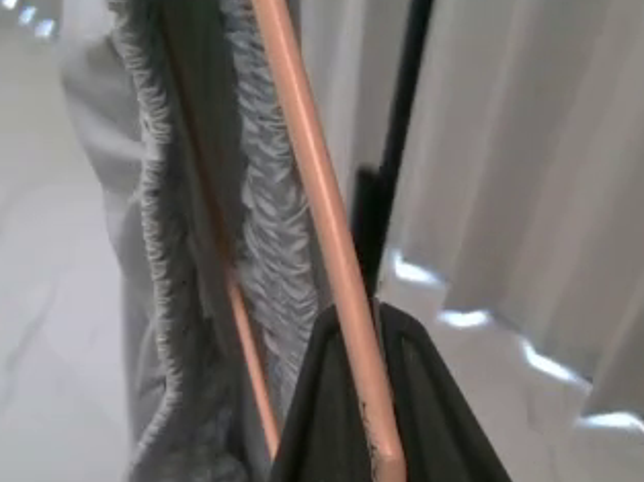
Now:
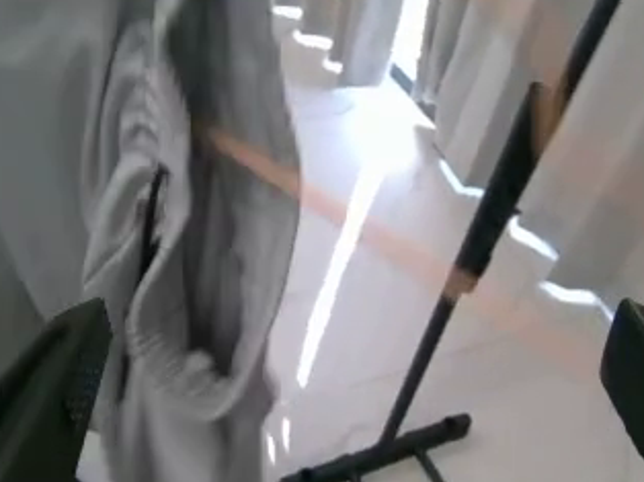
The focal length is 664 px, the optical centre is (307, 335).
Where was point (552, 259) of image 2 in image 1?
[441, 287]
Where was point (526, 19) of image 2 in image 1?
[357, 71]
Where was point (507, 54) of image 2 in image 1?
[349, 106]
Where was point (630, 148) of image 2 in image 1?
[483, 174]
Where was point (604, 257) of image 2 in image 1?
[487, 277]
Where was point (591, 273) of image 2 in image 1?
[480, 294]
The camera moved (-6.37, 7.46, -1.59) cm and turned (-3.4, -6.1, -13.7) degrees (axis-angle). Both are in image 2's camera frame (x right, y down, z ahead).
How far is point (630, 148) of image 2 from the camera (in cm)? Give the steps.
In image 1: (483, 174)
Lens distortion: small
Corrected for the turn = (483, 174) rotated by (3.4, 6.1, 13.7) degrees = (604, 183)
Parallax in y = 183 − 148 = 35 px
Pixels from centre = 183 − 335 = -152 px
Depth = (focal length × move down − pixels from centre × move ahead) ÷ parallax = (664 × 7.46 − (-152) × (-1.59)) ÷ 35 = (4953.44 − 241.68) ÷ 35 = 4711.76 ÷ 35 = 134.6 cm
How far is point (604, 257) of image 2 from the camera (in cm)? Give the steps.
In image 1: (487, 277)
Lens distortion: small
Corrected for the turn = (487, 277) rotated by (3.4, 6.1, 13.7) degrees = (580, 289)
Parallax in y = 289 − 257 = 32 px
Pixels from centre = 289 − 335 = -46 px
Depth = (focal length × move down − pixels from centre × move ahead) ÷ parallax = (664 × 7.46 − (-46) × (-1.59)) ÷ 32 = (4953.44 − 73.14) ÷ 32 = 4880.3 ÷ 32 = 152.5 cm
